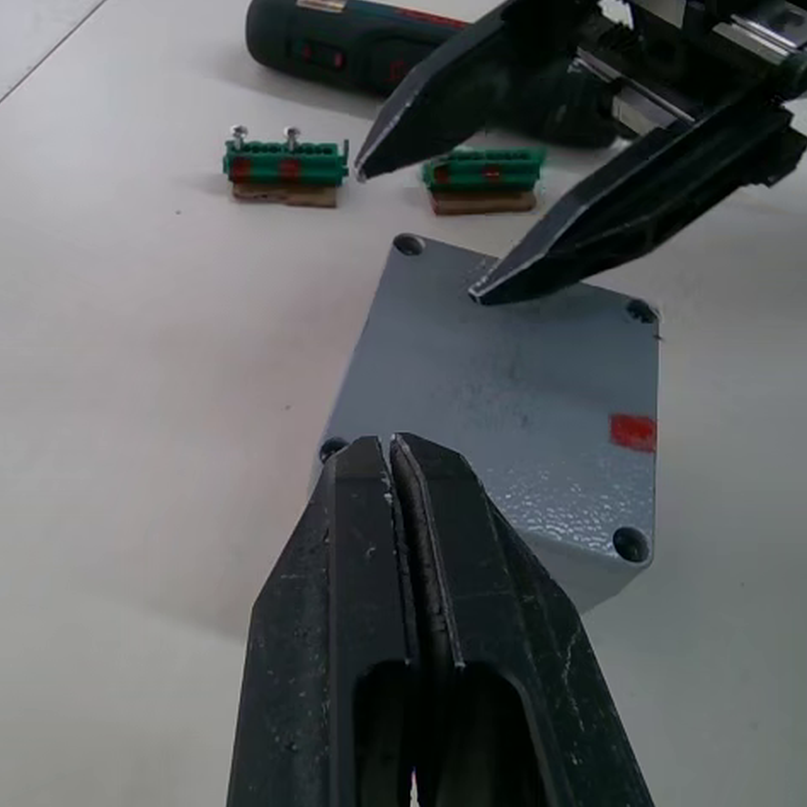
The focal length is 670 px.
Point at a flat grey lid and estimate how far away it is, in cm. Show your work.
Location: (511, 380)
Edge pixels: (353, 355), (654, 442)
Apparent size = sqrt((654 - 353)**2 + (442 - 355)**2) = 313 px
Actual size ~ 6.8 cm
Distance from the camera = focal length * actual size / apparent size = 670 * 6.8 / 313 = 14.6 cm
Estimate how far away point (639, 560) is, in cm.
12.5
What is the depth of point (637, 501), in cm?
13.2
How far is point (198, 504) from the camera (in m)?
0.19
